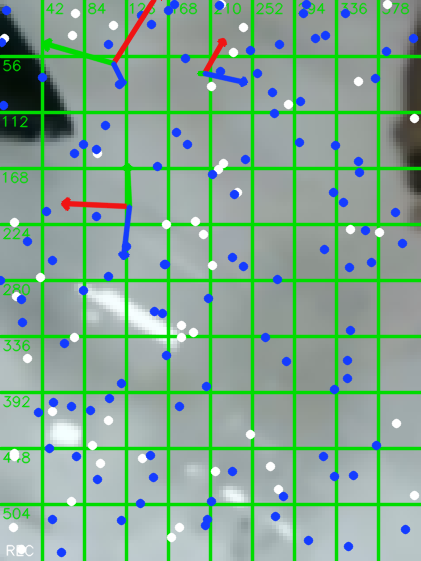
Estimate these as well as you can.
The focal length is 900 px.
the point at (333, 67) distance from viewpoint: 6 inches.
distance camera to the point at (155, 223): 6 inches.
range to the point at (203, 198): 6 inches.
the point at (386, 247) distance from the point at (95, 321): 2 inches.
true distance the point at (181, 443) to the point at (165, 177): 2 inches.
